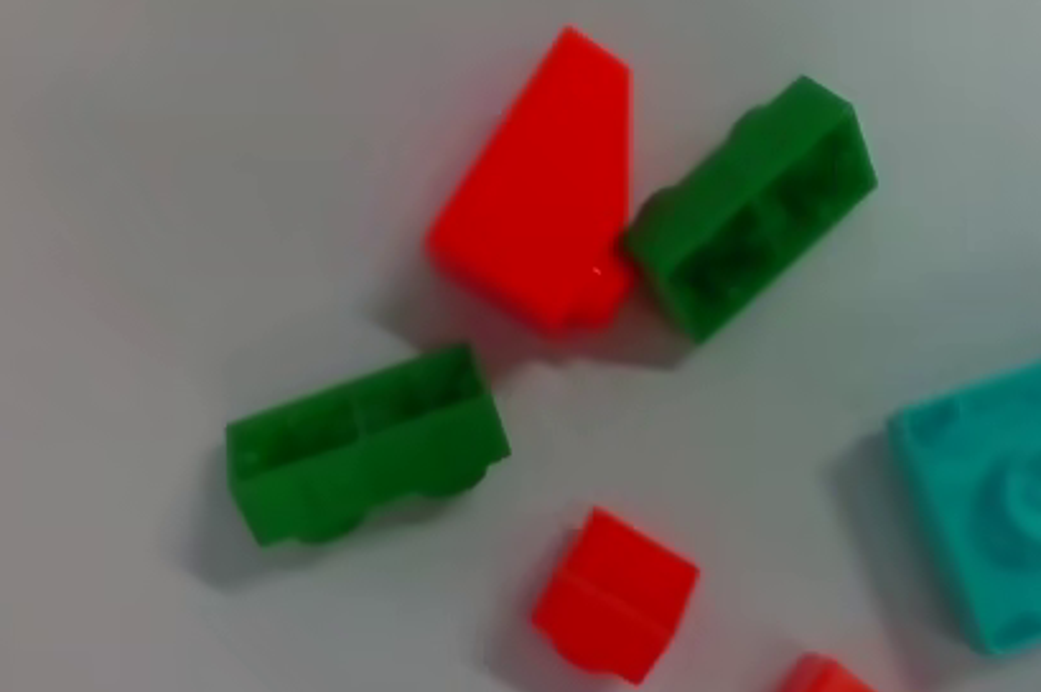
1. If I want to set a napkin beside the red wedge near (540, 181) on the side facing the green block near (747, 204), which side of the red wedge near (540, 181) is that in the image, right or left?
right
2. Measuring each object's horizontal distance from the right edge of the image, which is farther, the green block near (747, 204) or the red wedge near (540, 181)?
the red wedge
